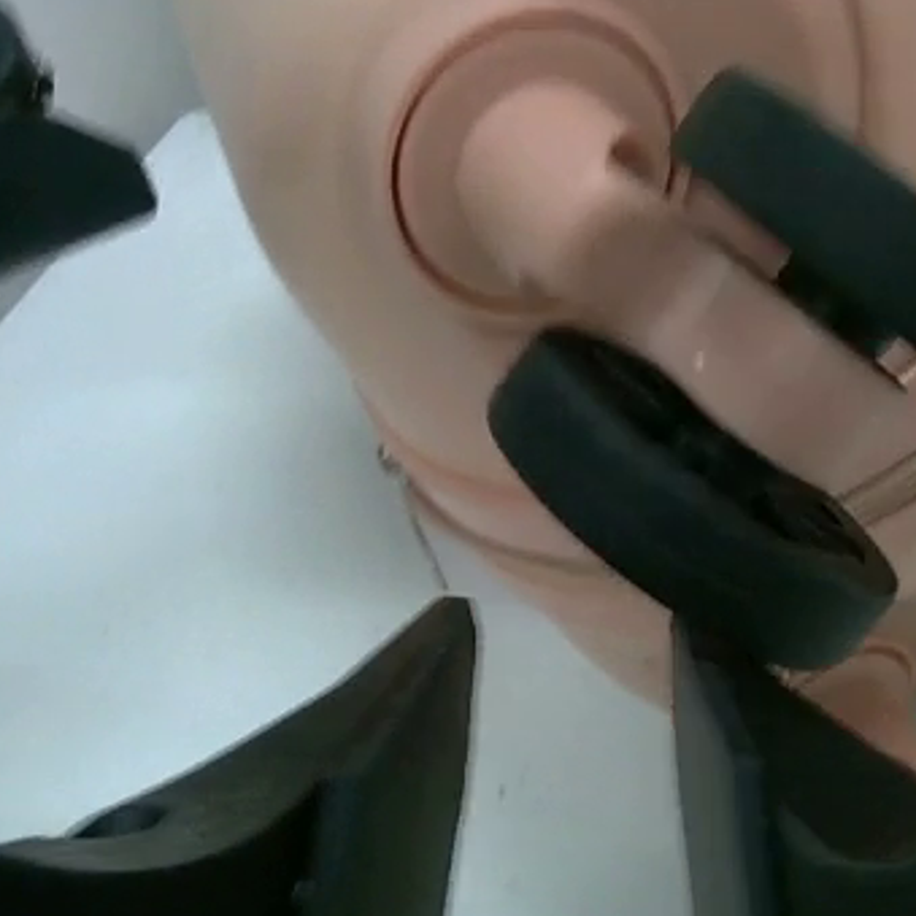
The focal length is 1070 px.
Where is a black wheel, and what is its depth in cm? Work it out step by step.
Location: (728, 539)
Edge pixels: (509, 376), (863, 639)
Apparent span = sqrt((863 - 509)**2 + (639 - 376)**2) = 441 px
Real span ~ 5.1 cm
Distance = focal length * real span / apparent span = 1070 * 5.1 / 441 = 12.4 cm
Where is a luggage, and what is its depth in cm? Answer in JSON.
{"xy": [741, 333], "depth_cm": 11.6}
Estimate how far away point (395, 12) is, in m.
0.140
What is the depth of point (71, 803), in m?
0.393
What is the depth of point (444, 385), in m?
0.181
